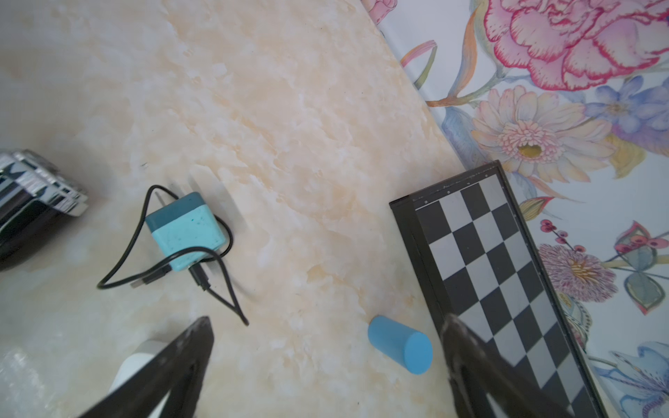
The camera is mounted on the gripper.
To stop the teal charger from being pushed sideways into the blue cylinder at (x=400, y=344), which side of the teal charger should a stopper go on, left or right, as the camera sees it?
Right
If the robot kept only the right half of the image, would the teal charger still be visible?
No
